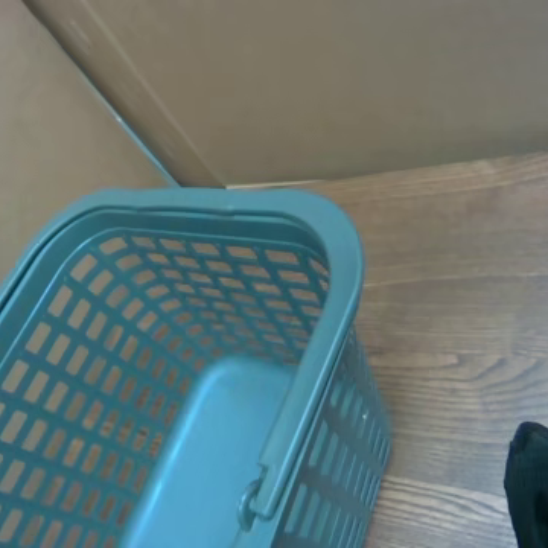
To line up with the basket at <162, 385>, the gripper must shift left.
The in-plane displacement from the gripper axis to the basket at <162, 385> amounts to 79 mm left and 266 mm down.
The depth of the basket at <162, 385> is 528 mm.
